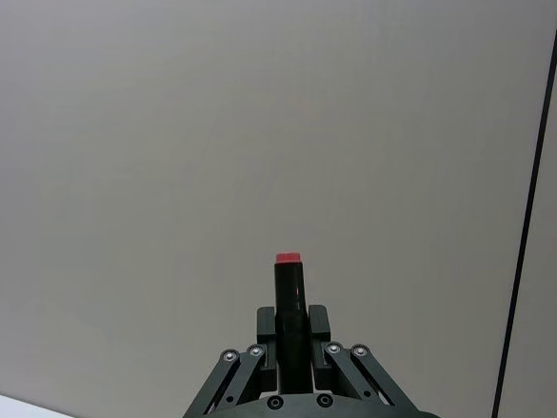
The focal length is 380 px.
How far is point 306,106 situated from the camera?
31.9cm

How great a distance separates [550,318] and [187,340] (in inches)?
12.57

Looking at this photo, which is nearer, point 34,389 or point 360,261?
point 360,261

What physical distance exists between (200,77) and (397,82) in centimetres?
17.4

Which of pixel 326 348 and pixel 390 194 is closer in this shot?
pixel 326 348

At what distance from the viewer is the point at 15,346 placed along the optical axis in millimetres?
439

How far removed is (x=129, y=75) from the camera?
1.188 ft

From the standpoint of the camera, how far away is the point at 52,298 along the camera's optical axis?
0.418 metres

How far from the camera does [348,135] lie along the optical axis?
1.023ft

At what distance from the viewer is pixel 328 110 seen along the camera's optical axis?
31.4 centimetres

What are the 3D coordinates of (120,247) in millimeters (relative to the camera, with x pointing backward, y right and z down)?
(-387, -163, 39)

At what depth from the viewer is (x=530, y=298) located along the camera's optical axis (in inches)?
11.26

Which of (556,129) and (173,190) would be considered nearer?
(556,129)

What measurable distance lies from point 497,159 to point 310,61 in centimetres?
16.7

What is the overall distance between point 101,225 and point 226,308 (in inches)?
6.20

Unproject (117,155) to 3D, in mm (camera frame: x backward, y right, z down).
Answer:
(-376, -161, -53)

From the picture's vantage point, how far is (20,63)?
1.292ft
